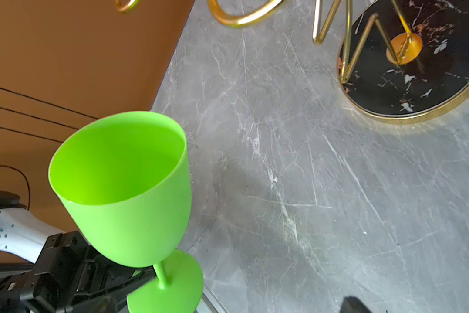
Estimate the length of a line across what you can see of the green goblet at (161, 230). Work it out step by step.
Physical size: about 18.3 cm
Edge pixels: (94, 121), (201, 294)
Apparent size = sqrt((201 - 94)^2 + (294 - 121)^2) = 203 px
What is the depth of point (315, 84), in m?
0.422
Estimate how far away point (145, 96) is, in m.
0.754
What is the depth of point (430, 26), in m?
0.319
